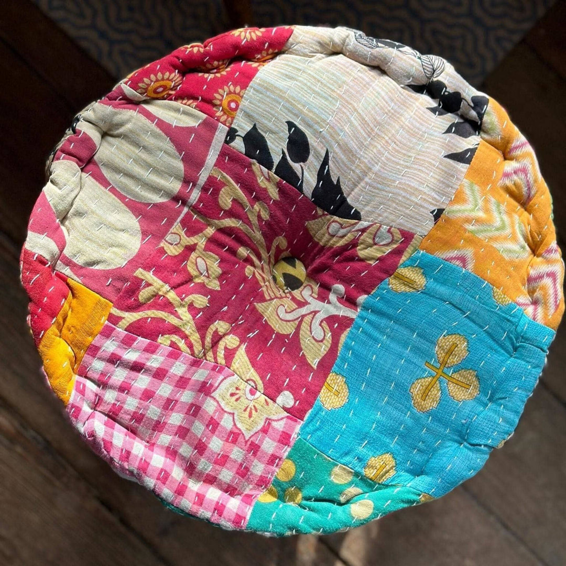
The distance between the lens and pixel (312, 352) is 62cm.
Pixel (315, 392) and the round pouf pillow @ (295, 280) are 9cm apart.
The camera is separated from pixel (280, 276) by 65cm.
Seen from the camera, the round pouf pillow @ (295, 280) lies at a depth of 65cm.
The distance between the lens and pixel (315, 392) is 61cm.
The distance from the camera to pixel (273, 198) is 61cm.
